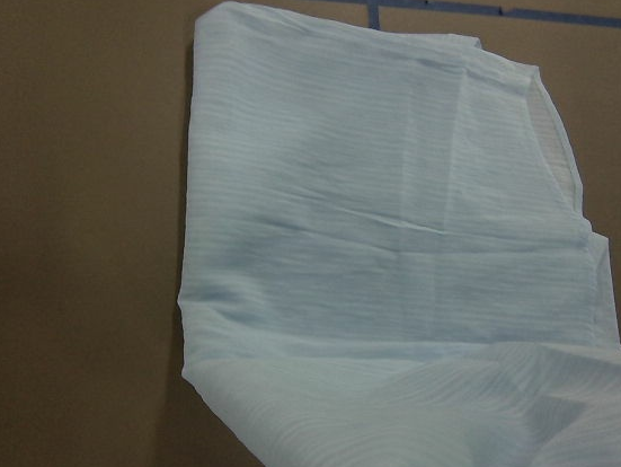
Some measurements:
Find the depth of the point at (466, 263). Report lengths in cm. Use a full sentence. The camera sees the point at (466, 263) at a depth of 44.0 centimetres.
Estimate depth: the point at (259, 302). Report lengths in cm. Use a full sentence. The camera sees the point at (259, 302) at a depth of 39.2 centimetres.
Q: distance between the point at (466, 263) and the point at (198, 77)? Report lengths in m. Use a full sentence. From the point at (466, 263) to the point at (198, 77) it is 0.264 metres.
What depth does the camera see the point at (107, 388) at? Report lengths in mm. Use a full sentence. The z-distance from the camera to the point at (107, 388) is 368 millimetres.
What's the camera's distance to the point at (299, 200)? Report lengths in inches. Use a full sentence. In this image, the depth of the point at (299, 200) is roughly 16.3 inches.
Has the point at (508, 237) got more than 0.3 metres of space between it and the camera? yes
